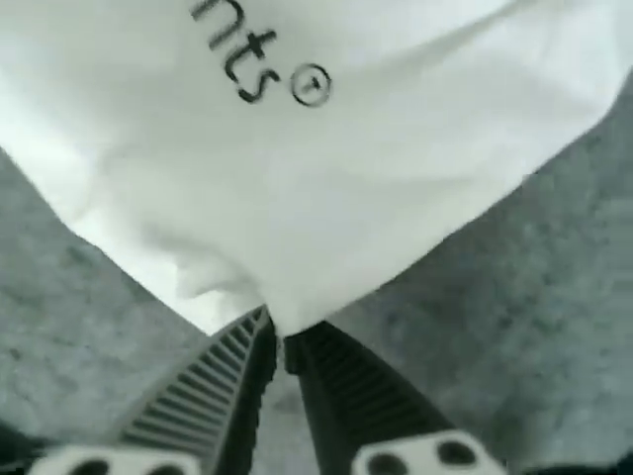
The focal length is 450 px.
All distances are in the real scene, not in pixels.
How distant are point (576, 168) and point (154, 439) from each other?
5.58 inches

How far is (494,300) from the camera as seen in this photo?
17.6 centimetres

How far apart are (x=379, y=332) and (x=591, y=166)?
0.095m

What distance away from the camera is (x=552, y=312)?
0.183 metres

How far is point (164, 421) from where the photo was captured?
91 millimetres

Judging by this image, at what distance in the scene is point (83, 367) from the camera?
0.180 metres

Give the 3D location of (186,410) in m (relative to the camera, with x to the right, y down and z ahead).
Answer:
(-0.025, 0.036, 0.094)

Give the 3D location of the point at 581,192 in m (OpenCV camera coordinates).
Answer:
(0.090, -0.014, 0.149)

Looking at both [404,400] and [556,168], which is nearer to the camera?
[404,400]

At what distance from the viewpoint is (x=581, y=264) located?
6.67 inches

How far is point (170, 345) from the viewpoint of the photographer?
0.175 m

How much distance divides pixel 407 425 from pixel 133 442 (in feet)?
0.177

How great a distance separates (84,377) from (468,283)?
0.157 m

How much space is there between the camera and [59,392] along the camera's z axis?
0.614 feet

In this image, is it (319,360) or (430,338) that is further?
(430,338)

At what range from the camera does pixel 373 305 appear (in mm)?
173

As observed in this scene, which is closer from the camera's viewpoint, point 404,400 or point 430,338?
point 404,400

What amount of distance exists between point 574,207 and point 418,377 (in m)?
0.096

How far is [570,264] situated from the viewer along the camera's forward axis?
0.554 feet

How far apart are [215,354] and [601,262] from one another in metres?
0.147

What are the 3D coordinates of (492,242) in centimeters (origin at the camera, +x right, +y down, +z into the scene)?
(6.5, 0.3, 15.9)
